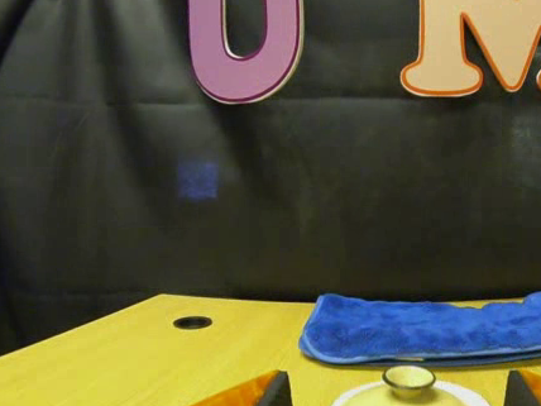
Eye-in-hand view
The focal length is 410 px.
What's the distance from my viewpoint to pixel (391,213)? I'd say 548 mm.
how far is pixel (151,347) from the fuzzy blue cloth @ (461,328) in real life Looks like 348 mm.
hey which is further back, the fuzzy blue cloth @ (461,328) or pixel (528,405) I think the fuzzy blue cloth @ (461,328).
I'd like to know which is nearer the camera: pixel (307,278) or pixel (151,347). It looks like pixel (151,347) is nearer.
